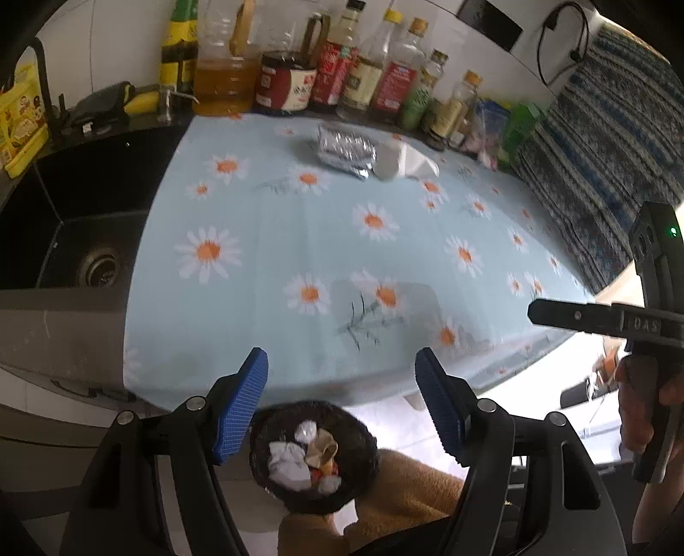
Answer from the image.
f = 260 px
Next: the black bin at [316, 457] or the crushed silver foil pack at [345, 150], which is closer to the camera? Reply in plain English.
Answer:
Looks like the crushed silver foil pack.
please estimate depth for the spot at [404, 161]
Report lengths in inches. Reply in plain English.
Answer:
I'd estimate 12.9 in.
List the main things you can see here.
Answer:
Bottles, a sink, a flowered cloth, a silver foil pack, a trash bin, gripper jaws, a hand holding a black device
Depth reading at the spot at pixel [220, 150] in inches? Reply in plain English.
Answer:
11.7 in.
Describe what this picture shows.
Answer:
A two-jawed gripper with blue pads faces a kitchen counter covered in a pale blue flowered cloth, with bottles along the back, a dark sink on the left and a trash bin below.
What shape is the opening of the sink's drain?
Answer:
Round
